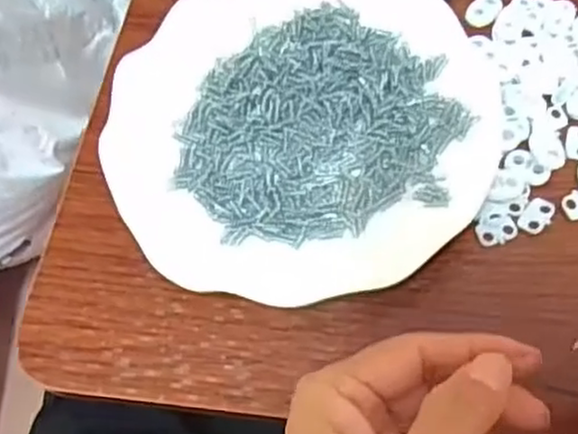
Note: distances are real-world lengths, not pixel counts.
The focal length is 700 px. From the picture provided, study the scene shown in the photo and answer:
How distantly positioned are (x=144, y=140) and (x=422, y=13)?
157mm

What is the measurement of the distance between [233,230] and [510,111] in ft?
0.491

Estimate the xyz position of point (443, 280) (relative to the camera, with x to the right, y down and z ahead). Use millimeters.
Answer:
(71, 29, 321)

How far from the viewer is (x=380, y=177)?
13.12 inches

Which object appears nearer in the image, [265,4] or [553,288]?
[553,288]

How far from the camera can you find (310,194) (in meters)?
0.337

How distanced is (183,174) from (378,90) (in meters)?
0.104

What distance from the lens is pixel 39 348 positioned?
32.6cm

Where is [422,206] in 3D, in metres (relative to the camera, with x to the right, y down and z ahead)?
(0.062, -0.005, 0.321)

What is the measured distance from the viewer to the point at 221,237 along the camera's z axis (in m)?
0.323

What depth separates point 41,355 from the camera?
12.79 inches

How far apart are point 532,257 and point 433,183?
5.8cm

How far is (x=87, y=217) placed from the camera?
1.154 ft

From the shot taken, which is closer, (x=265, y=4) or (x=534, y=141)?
(x=534, y=141)

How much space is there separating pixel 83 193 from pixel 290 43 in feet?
0.424

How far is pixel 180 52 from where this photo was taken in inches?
14.64

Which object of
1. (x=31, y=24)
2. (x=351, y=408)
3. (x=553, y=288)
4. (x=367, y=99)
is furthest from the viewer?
(x=31, y=24)

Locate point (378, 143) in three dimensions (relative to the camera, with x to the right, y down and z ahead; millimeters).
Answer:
(44, -36, 341)

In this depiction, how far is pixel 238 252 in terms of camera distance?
0.319 metres

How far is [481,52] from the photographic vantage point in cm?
36.0

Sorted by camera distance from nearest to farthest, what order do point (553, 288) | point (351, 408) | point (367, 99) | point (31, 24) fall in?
point (351, 408) → point (553, 288) → point (367, 99) → point (31, 24)

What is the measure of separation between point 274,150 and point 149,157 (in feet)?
0.197
